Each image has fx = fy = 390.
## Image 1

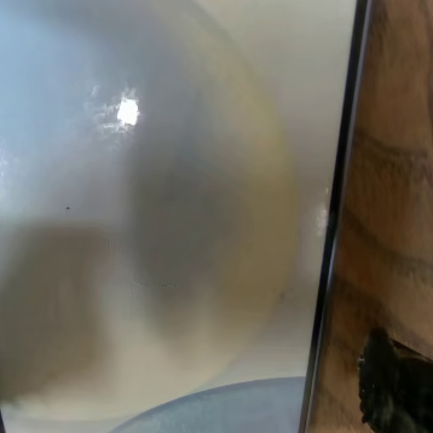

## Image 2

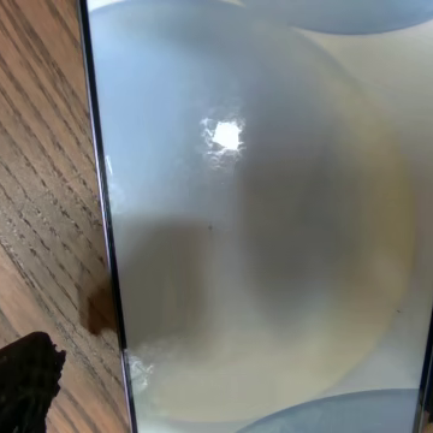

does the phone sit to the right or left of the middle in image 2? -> right
